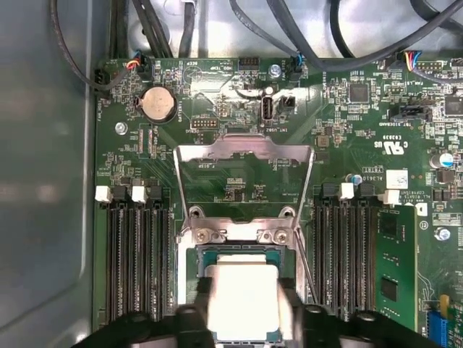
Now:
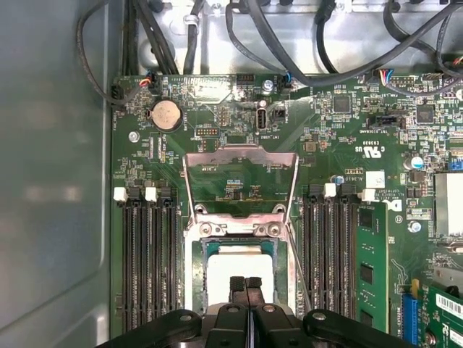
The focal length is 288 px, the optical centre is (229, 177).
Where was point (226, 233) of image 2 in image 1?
[226, 239]
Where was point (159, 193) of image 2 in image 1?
[148, 193]
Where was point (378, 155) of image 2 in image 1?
[400, 151]
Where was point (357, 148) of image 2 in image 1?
[376, 144]
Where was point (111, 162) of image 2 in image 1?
[95, 157]
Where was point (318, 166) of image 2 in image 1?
[332, 163]
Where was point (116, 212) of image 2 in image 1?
[100, 214]
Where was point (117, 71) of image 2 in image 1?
[104, 54]
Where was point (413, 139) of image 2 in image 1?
[440, 133]
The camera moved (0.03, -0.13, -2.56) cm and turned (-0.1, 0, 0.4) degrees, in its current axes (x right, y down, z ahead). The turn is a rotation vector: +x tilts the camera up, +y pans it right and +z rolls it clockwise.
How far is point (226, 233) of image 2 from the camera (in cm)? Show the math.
In image 1: (226, 239)
Lens distortion: small
Corrected for the turn = (226, 239) rotated by (0.1, 0, -0.4) degrees = (226, 238)
Parallax in y = 238 - 233 = 5 px, too small to triangulate
Depth ≈ 19.6 cm
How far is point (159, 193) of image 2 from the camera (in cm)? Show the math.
In image 1: (148, 193)
Lens distortion: small
Corrected for the turn = (148, 193) rotated by (0.1, 0, -0.4) degrees = (148, 193)
Parallax in x = 148 - 159 = -11 px
Pixels from centre = 148 - 229 = -81 px
Depth = (focal length · move right - pixels from centre · move ahead) / parallax = (288 · 0.03 - (-81) · (-2.56)) / (-11) = (8.64 - 207.36) / (-11) = -198.72 / (-11) = 18.1 cm
